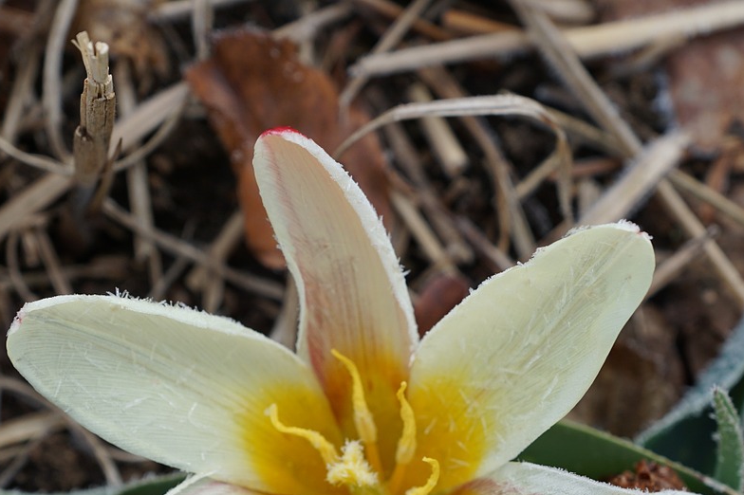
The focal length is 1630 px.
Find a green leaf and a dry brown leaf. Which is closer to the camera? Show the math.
Green leaf: at (626, 455), depth ~ 21.5 cm
Dry brown leaf: at (269, 102), depth ~ 25.7 cm
Depths: 21.5 < 25.7
Closer: green leaf
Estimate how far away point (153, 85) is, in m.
0.272
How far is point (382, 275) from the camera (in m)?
0.204
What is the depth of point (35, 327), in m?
0.192
